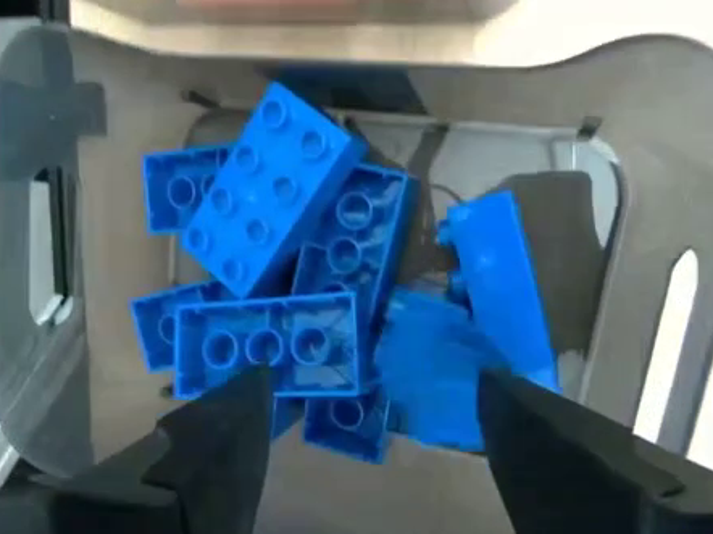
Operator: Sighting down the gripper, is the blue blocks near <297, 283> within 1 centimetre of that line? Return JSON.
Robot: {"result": false}
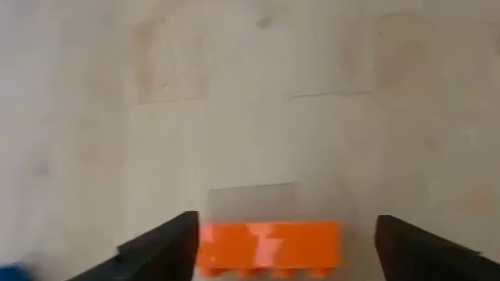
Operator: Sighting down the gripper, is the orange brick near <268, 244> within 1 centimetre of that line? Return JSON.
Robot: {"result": false}
